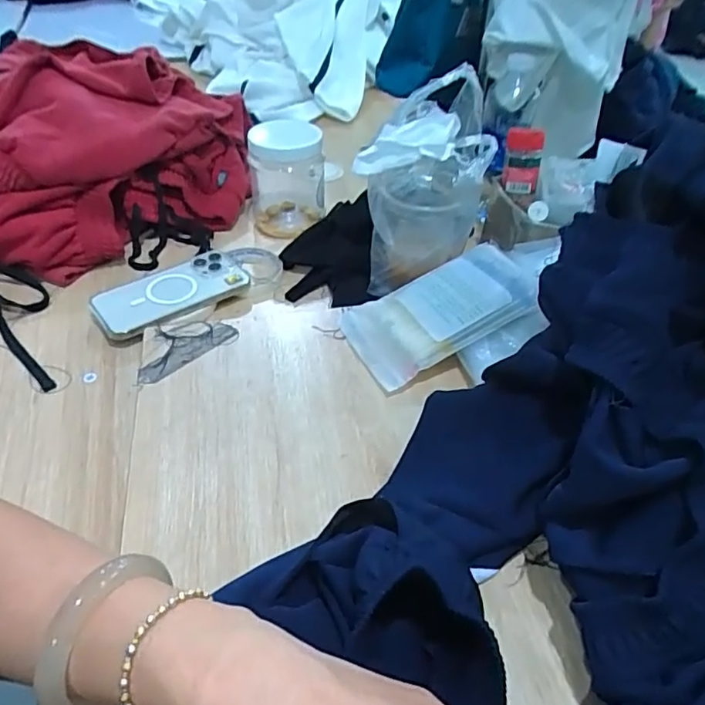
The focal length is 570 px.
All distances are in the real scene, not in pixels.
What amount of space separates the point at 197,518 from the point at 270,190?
0.528 meters

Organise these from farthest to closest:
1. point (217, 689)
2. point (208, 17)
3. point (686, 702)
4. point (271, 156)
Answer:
point (208, 17), point (271, 156), point (686, 702), point (217, 689)

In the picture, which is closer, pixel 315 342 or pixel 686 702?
pixel 686 702

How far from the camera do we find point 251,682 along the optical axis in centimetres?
20.8

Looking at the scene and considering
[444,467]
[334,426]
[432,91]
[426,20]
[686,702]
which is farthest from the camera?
[426,20]

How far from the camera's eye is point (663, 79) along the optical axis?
840mm

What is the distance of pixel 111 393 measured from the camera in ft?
1.785

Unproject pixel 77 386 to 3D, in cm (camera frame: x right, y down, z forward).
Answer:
(-26.4, 3.2, 54.5)

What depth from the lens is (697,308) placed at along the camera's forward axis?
1.109 feet

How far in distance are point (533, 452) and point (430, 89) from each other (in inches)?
13.64

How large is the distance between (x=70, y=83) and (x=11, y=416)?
410 millimetres

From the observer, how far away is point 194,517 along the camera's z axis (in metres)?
0.403

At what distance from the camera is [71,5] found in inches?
58.88

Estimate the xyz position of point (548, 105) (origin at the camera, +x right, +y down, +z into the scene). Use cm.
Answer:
(25.6, -32.4, 74.5)

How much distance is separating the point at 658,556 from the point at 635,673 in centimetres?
5.9

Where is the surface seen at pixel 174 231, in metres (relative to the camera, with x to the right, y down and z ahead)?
(-0.229, -0.157, 0.733)

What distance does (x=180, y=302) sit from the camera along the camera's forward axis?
61.4cm

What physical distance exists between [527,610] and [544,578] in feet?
0.083

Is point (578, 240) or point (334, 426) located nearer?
point (578, 240)

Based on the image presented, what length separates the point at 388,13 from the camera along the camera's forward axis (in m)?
1.170

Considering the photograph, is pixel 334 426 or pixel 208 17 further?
pixel 208 17

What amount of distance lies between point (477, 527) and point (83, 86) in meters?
0.688

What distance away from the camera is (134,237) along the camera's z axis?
2.366 ft
